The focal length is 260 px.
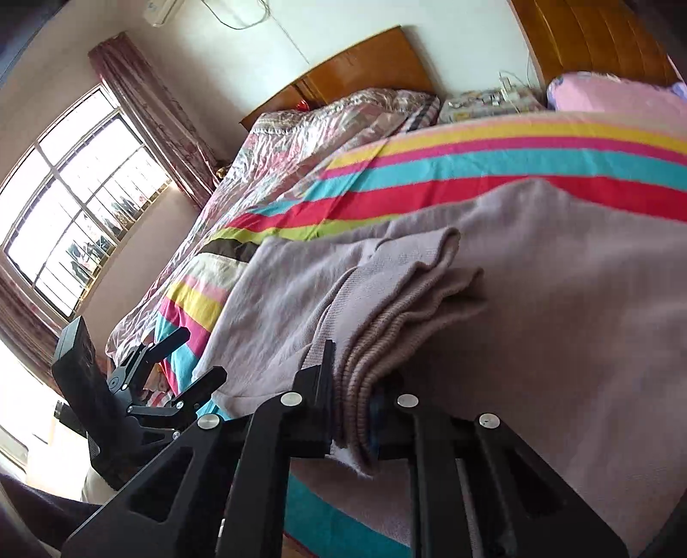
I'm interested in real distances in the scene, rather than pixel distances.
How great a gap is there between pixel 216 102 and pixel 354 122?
1636mm

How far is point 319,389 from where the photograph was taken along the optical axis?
0.087 m

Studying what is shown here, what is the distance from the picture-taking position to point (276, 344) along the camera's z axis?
22.3 centimetres

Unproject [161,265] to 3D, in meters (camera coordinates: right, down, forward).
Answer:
(-1.571, -0.168, 1.840)

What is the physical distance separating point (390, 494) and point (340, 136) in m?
1.236

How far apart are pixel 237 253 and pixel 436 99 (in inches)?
53.95

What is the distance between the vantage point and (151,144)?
5.260 ft

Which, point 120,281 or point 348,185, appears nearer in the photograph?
point 348,185

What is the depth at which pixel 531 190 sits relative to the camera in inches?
7.21

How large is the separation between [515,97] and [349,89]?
99.5 centimetres

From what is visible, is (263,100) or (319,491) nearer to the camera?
(319,491)

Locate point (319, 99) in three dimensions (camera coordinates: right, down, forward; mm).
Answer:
(-179, -1253, 1462)

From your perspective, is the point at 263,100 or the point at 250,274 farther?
the point at 263,100

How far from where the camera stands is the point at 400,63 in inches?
41.91

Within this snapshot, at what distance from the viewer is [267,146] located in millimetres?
1525

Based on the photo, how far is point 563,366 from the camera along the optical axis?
10.9 cm

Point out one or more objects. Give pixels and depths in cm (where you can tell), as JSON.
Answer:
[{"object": "pants", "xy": [536, 301], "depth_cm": 14.3}, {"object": "window", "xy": [74, 206]}]

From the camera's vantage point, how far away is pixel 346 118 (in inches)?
44.40
